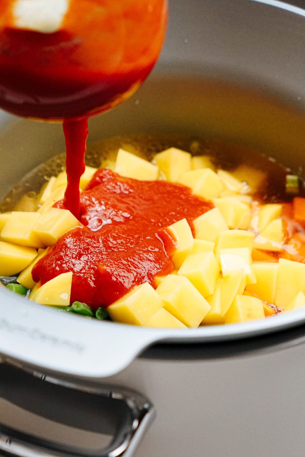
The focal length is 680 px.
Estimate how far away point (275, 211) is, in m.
0.405
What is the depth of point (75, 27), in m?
0.250
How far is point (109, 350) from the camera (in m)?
0.245
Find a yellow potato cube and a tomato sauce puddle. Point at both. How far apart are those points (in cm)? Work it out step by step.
Yellow potato cube: pixel (136, 305), depth ≈ 33.0 cm
Tomato sauce puddle: pixel (117, 235), depth ≈ 36.4 cm
Offset in the image plane ≈ 3.6 cm
Depth offset = 36.4 - 33.0 = 3.4 cm
Total distance = sqrt(offset in the image plane^2 + depth offset^2) = sqrt(3.6^2 + 3.4^2) = 5.0 cm
